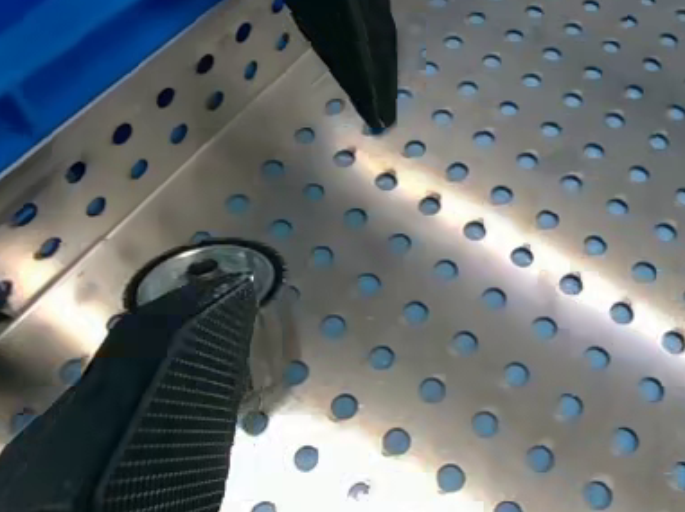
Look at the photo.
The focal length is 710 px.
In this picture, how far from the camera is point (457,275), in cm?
22.3 cm
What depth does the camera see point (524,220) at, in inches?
9.2 in
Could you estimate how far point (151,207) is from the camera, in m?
0.241 m
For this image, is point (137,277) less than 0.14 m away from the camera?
no
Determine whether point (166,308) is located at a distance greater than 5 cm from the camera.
yes
